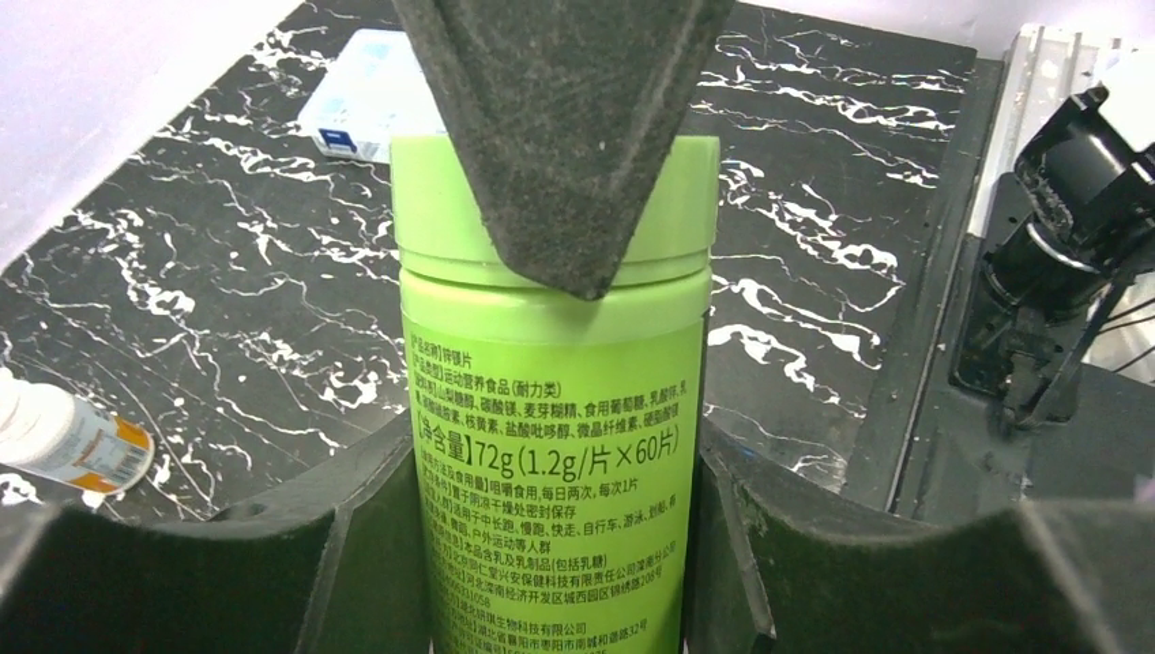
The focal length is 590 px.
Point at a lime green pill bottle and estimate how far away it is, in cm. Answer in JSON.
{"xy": [556, 409], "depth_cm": 7.8}
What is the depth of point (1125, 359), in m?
0.384
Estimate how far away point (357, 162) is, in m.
0.545
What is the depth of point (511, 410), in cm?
7.9
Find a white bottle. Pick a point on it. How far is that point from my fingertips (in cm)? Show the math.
Where the fingertips would meet: pixel (557, 402), depth ≈ 14.9 cm
White bottle: pixel (61, 439), depth ≈ 35.3 cm
Forward = object depth − fingertip depth = 35.3 − 14.9 = 20.4 cm
Right of the fingertips ≈ -30.4 cm
Down from the fingertips ≈ 4.7 cm
Distance = √(forward² + right² + down²) = √(20.4² + (-30.4)² + 4.7²) = 36.9 cm
